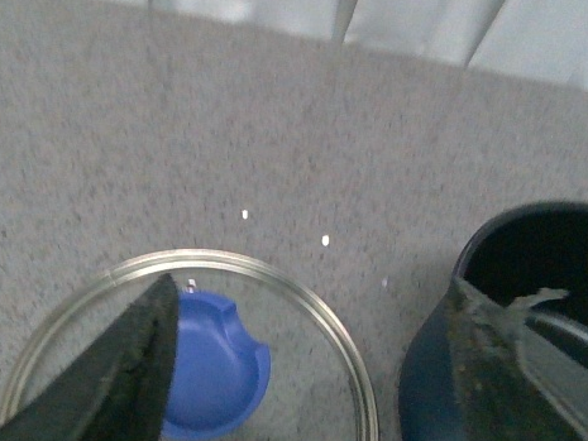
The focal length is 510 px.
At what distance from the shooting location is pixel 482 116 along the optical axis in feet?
1.451

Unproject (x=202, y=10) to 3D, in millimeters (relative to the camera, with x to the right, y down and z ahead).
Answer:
(-88, -202, 473)

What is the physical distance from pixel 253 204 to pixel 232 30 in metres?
0.222

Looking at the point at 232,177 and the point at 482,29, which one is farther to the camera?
the point at 482,29

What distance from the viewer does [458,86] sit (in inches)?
18.44

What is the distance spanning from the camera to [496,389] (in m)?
0.083

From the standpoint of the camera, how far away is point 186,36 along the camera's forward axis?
17.58 inches

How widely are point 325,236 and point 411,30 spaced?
25.8 centimetres

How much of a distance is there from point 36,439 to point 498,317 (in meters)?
0.072

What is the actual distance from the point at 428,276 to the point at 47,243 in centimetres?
22.4

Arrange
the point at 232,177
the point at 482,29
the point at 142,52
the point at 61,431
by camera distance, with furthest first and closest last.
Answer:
the point at 482,29 → the point at 142,52 → the point at 232,177 → the point at 61,431

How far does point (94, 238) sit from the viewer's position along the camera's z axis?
28.4 centimetres

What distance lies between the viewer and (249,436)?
0.228 metres

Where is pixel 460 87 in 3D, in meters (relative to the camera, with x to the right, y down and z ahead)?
(0.152, -0.122, 0.468)

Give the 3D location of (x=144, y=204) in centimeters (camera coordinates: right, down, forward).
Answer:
(-9.3, -1.0, 30.8)

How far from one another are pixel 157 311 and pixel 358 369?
7.39 inches

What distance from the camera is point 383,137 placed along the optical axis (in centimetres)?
39.9

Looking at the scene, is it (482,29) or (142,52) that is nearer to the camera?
(142,52)

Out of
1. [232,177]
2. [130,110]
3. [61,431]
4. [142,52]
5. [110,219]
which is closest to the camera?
[61,431]

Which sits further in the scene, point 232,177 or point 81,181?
point 232,177

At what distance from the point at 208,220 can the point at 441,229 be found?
15.4 cm

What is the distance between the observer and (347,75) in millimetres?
447

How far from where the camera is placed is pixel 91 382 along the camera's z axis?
0.070 m
